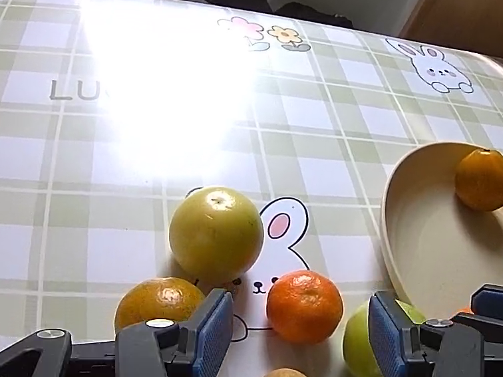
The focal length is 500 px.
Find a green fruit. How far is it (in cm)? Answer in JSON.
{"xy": [215, 231], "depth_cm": 21.9}
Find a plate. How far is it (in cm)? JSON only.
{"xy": [444, 249], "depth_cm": 30.7}
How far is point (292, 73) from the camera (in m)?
0.38
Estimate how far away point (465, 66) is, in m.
0.50
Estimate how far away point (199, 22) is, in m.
0.39
